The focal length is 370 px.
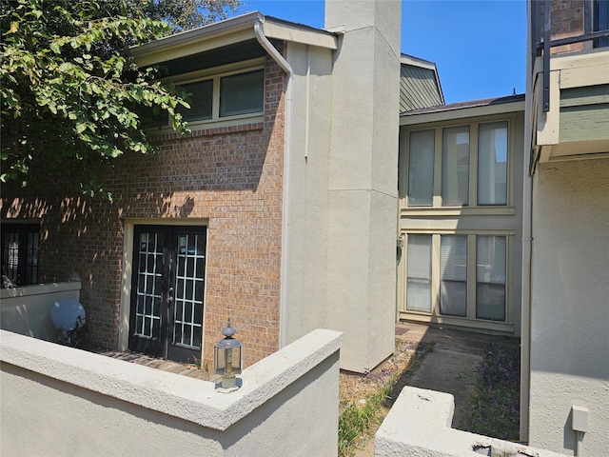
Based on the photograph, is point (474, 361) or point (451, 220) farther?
point (451, 220)

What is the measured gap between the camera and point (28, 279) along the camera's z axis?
813cm

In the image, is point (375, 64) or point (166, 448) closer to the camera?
point (166, 448)

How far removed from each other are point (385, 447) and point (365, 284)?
13.2 feet

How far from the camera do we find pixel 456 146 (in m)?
9.20

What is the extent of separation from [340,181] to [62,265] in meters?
5.53

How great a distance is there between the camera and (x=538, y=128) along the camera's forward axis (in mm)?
2496

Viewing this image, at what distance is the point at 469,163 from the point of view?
29.6 feet

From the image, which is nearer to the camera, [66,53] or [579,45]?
[579,45]

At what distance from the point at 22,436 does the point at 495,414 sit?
5.09 metres

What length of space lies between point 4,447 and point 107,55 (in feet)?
17.4

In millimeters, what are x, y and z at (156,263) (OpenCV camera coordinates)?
(-2545, 597, 6406)

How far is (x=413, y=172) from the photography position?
31.9ft

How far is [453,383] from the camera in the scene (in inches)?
228

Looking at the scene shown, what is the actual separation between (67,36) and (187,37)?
5.37 ft

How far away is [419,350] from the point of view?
7.30 meters

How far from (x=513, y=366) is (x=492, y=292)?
2.69 m

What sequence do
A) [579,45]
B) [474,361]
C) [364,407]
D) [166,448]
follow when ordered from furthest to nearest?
[474,361], [364,407], [579,45], [166,448]

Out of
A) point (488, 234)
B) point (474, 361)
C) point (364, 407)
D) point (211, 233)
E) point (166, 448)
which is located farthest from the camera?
point (488, 234)

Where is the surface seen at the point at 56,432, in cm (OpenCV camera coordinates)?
(-187, 154, 281)

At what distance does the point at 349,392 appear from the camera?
5422 millimetres

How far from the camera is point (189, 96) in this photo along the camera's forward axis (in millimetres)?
5934

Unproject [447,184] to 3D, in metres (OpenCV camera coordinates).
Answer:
(3.58, -1.11, 9.30)
